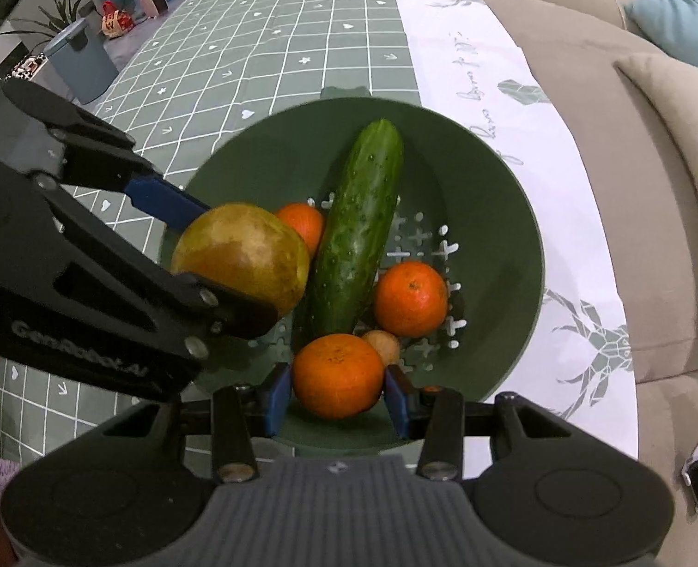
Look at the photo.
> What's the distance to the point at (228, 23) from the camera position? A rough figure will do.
42cm
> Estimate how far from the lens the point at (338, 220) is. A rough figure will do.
19cm
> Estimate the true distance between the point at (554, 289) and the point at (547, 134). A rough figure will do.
17cm
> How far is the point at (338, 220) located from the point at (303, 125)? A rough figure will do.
7cm
